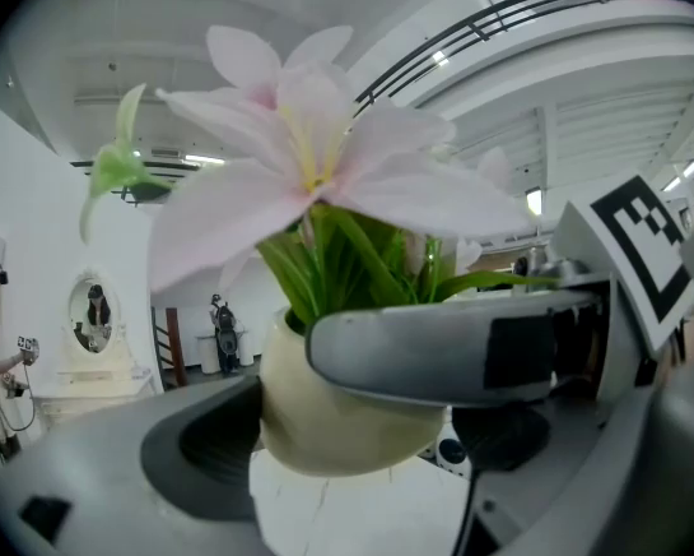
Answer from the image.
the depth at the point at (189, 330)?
3.23 m
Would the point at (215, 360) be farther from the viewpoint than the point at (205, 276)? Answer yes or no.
No
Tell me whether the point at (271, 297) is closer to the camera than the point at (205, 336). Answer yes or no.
No
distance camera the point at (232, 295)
3.93 m
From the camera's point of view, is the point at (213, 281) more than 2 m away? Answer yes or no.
Yes
